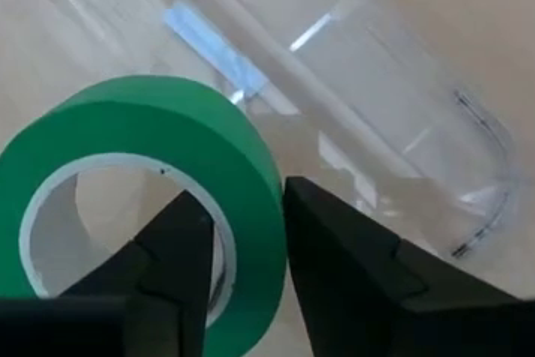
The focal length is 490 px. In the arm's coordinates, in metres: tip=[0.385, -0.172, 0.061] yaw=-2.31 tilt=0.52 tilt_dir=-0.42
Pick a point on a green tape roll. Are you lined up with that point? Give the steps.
Green tape roll: pixel (149, 120)
Spot straight below the gripper: (247, 195)
Error right in the image: about -0.015 m
Error up in the image: about 0.015 m
Image right, in the arm's axes = (cos(yaw), sin(yaw)) = (cos(-2.31), sin(-2.31)) = (-0.674, -0.739)
Image up, in the arm's axes = (-sin(yaw), cos(yaw)) = (0.739, -0.674)
Move = error right * image right + error up * image up = -0.015 * (-0.674, -0.739) + 0.015 * (0.739, -0.674) = (0.021, 0.001) m
New position = tip + move = (0.385, -0.172) + (0.021, 0.001) = (0.406, -0.171) m
Length of the move = sqrt(0.021^2 + 0.001^2) = 0.021 m
Lined up (within 0.02 m)? 0.021 >= 0.02, so no
